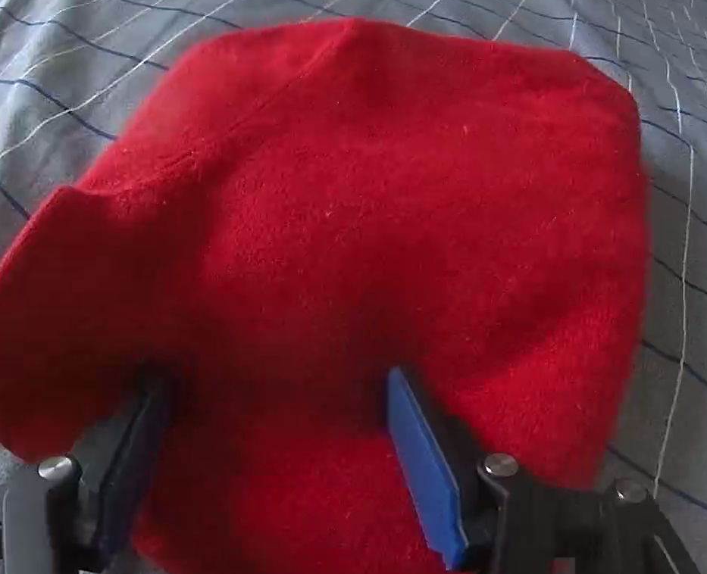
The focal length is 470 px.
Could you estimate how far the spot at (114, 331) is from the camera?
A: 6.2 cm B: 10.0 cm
B
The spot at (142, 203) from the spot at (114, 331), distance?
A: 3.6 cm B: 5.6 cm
A
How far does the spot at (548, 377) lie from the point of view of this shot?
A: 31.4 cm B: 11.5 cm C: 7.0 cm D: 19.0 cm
B
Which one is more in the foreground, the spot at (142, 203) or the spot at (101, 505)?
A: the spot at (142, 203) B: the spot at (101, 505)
B
